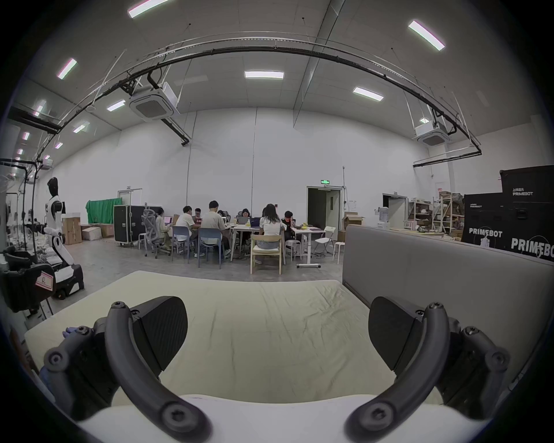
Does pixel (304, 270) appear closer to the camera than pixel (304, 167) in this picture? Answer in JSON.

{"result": true}

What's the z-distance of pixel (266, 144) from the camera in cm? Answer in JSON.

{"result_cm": 601}

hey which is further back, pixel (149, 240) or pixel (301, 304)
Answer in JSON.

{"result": "pixel (149, 240)"}

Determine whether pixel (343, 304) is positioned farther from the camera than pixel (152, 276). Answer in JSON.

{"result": false}

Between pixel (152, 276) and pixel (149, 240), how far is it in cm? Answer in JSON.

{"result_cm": 268}

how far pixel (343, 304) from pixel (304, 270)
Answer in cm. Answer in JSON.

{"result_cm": 220}

